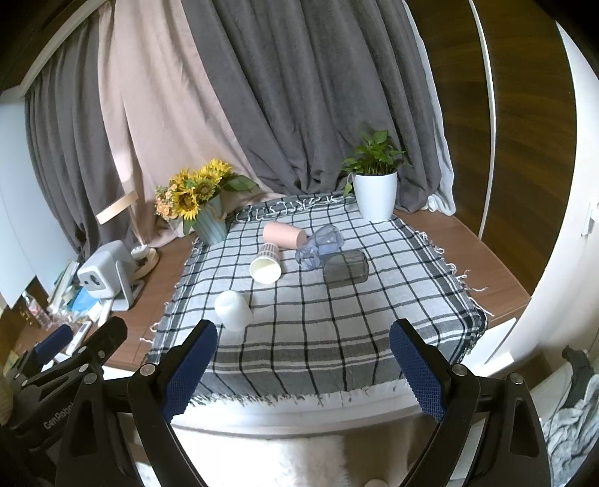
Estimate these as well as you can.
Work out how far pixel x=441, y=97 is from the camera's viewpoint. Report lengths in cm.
47.7cm
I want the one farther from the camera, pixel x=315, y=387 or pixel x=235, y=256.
Pixel x=235, y=256
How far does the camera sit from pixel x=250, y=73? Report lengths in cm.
52.8cm
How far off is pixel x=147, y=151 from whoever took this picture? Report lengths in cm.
62.0cm
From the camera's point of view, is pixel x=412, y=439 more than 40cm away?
Yes
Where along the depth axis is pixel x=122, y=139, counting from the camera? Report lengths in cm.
57.6cm
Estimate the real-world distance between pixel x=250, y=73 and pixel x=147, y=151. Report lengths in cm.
44.5cm
